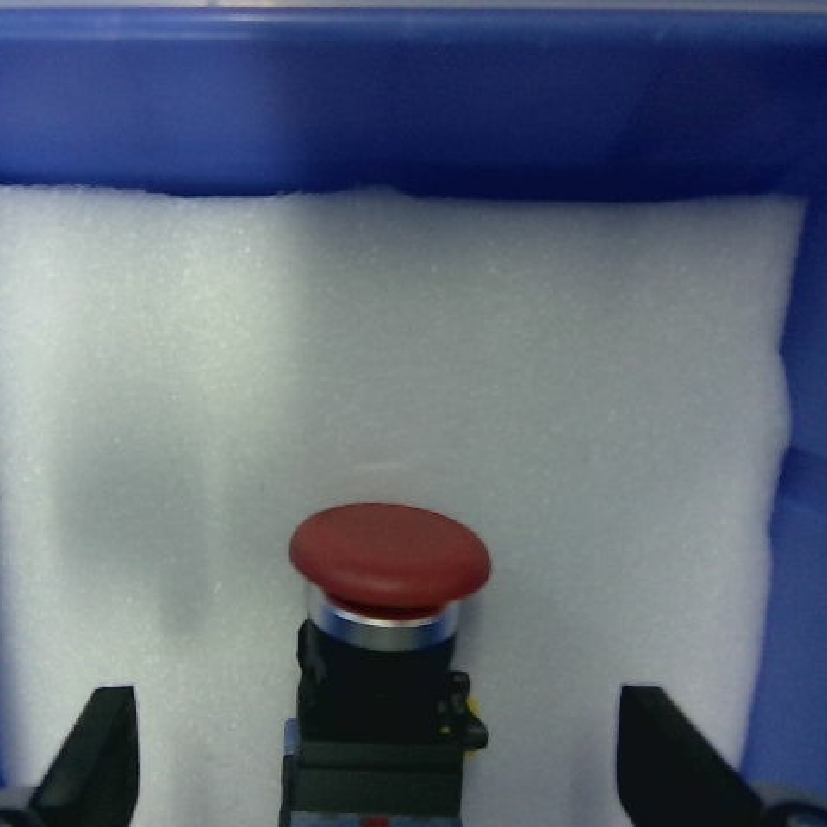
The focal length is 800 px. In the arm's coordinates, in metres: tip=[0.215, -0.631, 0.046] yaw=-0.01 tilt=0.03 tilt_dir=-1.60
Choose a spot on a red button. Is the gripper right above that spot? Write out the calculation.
Red button: at (378, 555)
Going straight down, the gripper lands at: (385, 703)
Error right in the image ≈ -0.001 m
Error up in the image ≈ 0.034 m
Image right, in the arm's axes = (cos(yaw), sin(yaw)) = (cos(-0.01), sin(-0.01)) = (1.000, -0.010)
Image up, in the arm's axes = (-sin(yaw), cos(yaw)) = (0.010, 1.000)
Move = error right × image right + error up × image up = -0.001 × (1.000, -0.010) + 0.034 × (0.010, 1.000) = (-0.001, 0.034) m
New position = tip + move = (0.215, -0.631) + (-0.001, 0.034) = (0.214, -0.597) m
Length of the move = √((-0.001)² + 0.034²) = 0.034 m
Lined up (within 0.02 m)? 0.034 ≥ 0.02, so no
